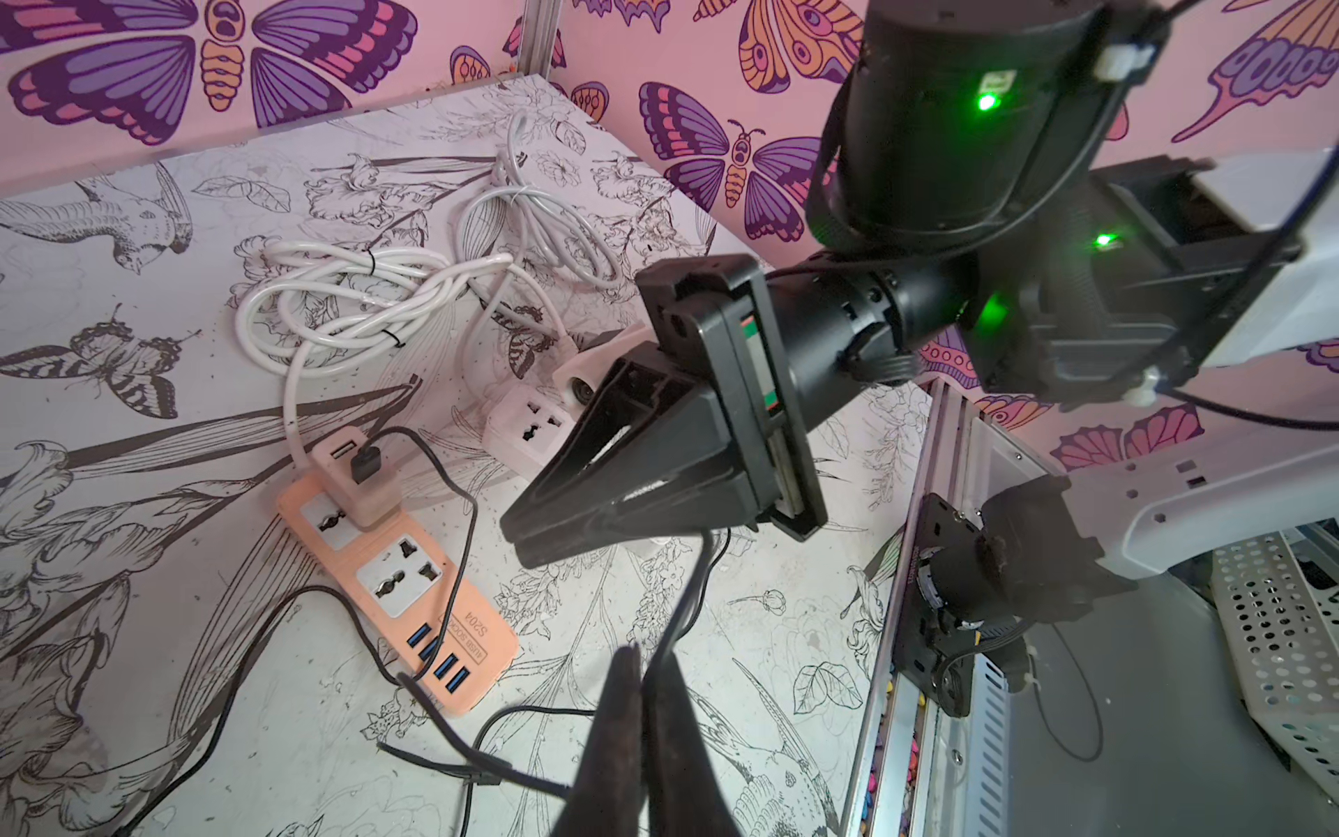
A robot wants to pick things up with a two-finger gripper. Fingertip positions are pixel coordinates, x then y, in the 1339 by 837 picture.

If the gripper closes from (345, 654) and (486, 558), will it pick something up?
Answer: Yes

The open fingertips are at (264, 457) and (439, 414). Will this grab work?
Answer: No

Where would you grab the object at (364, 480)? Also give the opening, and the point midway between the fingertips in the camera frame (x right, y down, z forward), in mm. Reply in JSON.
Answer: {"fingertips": [[341, 632], [455, 548]], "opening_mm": 72, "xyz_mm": [-151, 102, 290]}

